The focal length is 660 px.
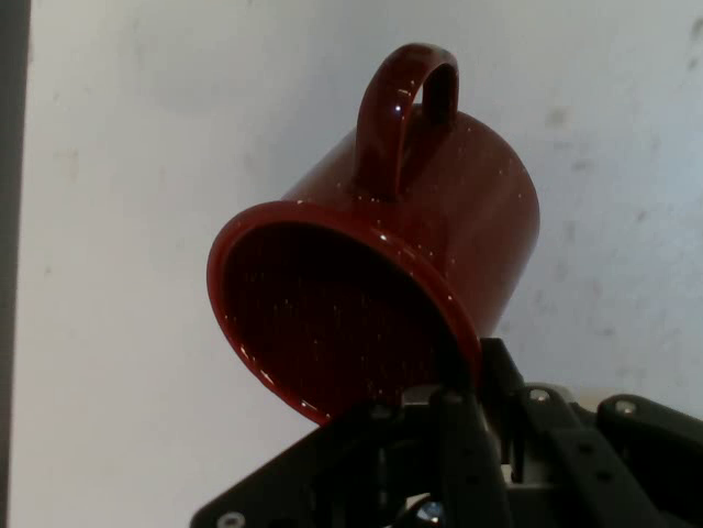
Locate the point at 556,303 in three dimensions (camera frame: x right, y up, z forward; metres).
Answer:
(0.096, -0.019, 0.313)

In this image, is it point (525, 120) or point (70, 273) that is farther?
point (70, 273)

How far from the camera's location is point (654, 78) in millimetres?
310

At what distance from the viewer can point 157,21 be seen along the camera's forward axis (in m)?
0.404

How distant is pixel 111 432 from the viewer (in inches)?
15.87

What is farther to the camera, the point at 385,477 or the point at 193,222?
the point at 193,222

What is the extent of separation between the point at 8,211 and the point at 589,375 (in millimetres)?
371

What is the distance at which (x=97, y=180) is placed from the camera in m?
0.413

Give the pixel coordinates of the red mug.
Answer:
(385,265)

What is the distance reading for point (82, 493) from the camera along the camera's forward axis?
1.345 ft

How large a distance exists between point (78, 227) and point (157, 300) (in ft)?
0.246

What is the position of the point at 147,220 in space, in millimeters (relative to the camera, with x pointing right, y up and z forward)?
(-122, 26, 399)

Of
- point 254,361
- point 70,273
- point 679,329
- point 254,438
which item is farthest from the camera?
point 70,273

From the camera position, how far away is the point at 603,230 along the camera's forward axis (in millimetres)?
308

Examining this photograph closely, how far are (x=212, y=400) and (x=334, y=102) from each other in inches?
7.15

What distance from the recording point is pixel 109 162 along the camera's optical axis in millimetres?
411

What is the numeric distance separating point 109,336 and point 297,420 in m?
0.132

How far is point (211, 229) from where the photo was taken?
0.384 m
